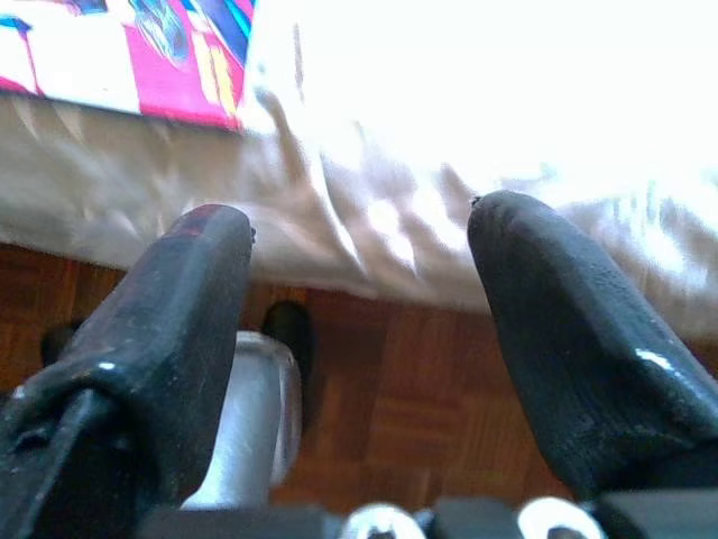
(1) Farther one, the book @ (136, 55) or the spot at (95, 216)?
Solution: spot at (95, 216)
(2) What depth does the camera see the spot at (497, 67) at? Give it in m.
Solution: 0.214
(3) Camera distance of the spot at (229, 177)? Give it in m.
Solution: 0.227
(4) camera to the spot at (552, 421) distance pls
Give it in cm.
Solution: 6.8
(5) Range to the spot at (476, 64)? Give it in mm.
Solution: 214
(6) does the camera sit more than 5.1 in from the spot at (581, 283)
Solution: No.
